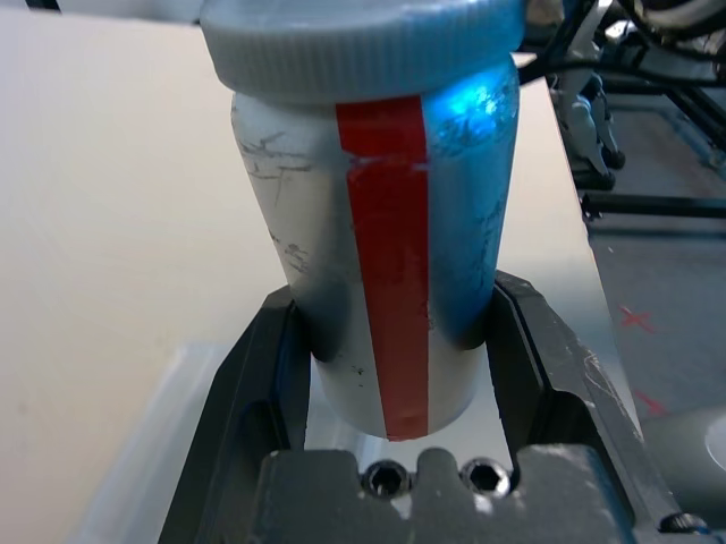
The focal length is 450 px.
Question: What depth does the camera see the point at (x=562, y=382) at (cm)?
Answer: approx. 7.8 centimetres

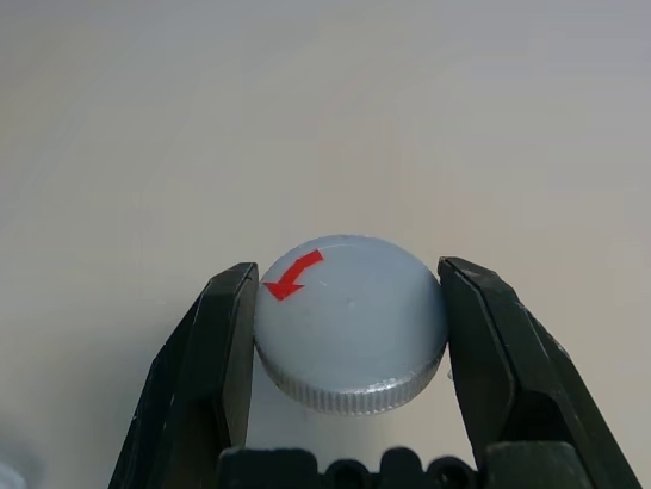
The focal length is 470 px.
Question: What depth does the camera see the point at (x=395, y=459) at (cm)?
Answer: approx. 6.1 centimetres

